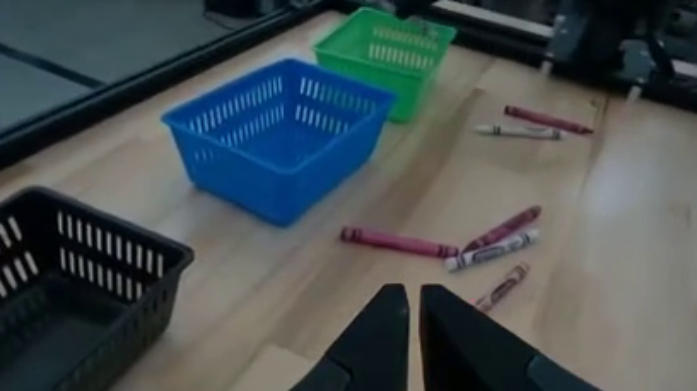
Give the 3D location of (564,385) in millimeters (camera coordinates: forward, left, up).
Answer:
(64, -26, -23)

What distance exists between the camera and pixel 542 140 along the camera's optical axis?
0.54m

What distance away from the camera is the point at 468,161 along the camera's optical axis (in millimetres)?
491

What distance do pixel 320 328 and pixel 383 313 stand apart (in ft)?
0.79

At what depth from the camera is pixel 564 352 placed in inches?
12.66

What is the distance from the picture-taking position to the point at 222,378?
287 millimetres

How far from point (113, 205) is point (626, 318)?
355mm

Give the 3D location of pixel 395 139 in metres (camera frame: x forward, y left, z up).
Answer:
(0.509, -0.044, 0.051)

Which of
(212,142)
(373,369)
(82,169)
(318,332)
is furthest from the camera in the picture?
(82,169)

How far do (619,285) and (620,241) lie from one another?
54 millimetres

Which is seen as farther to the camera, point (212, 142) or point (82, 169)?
point (82, 169)

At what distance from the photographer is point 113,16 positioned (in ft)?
9.62

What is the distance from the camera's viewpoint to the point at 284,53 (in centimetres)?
64.6

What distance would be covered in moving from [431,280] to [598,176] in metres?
0.23

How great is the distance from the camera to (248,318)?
321 mm

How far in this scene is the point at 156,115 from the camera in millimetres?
500

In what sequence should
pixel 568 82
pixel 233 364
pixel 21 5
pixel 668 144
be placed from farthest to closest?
pixel 21 5
pixel 568 82
pixel 668 144
pixel 233 364

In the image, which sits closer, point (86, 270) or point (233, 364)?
point (233, 364)

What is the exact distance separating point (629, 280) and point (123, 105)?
437mm

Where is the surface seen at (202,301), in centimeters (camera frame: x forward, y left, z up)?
(32.9, 8.6, -6.3)

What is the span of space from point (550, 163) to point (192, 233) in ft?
1.06

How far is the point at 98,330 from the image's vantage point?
302 mm

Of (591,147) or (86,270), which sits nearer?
(86,270)
